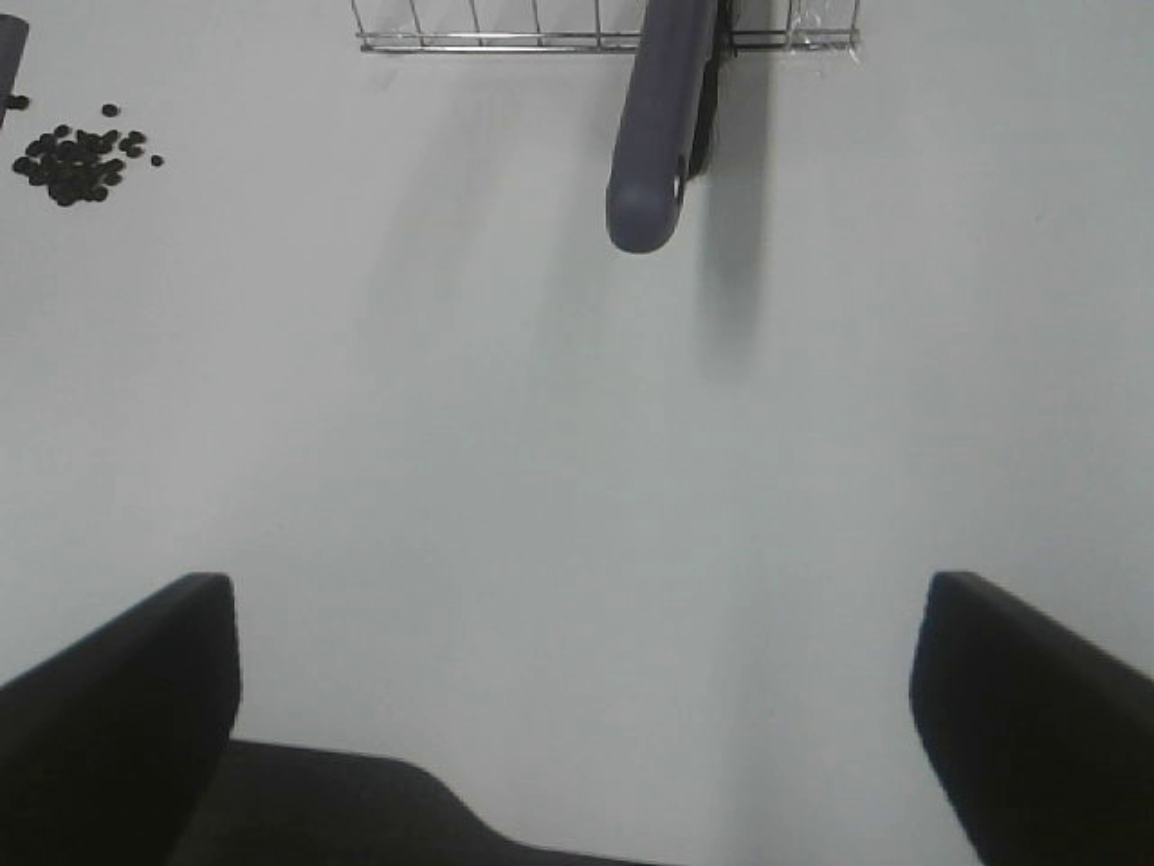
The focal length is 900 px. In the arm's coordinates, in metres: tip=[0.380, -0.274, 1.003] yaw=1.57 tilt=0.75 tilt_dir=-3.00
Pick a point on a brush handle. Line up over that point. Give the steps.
Brush handle: pixel (659, 118)
Where the gripper would land: (647, 720)
Gap right in the picture ≈ 0.014 m
Gap up in the picture ≈ 0.205 m
Picture right, in the arm's axes = (cos(yaw), sin(yaw)) = (cos(1.57), sin(1.57)) = (0.001, 1.000)
Picture up, in the arm's axes = (-sin(yaw), cos(yaw)) = (-1.000, 0.001)
Move = gap right × picture right + gap up × picture up = 0.014 × (0.001, 1.000) + 0.205 × (-1.000, 0.001) = (-0.205, 0.014) m
Goal = tip + move = (0.380, -0.274) + (-0.205, 0.014) = (0.175, -0.260) m
Distance to move = √((-0.205)² + 0.014²) = 0.205 m
Already lined up (within 0.02 m)? 0.205 ≥ 0.02, so no
